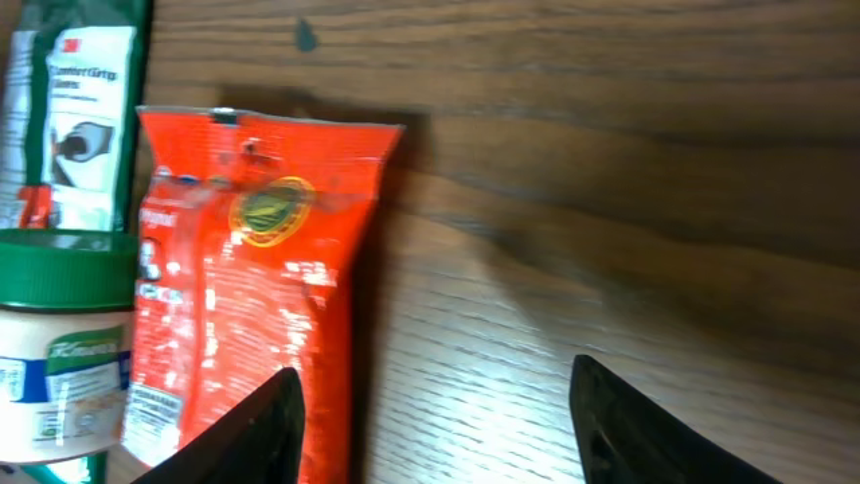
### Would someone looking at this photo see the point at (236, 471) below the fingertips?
yes

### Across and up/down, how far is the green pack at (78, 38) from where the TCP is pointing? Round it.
7 inches to the left, 3 inches up

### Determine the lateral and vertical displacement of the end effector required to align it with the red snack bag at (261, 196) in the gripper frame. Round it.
2 inches to the left, 1 inch up

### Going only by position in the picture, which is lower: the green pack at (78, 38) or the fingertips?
the fingertips

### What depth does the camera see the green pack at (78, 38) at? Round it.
approx. 9 inches

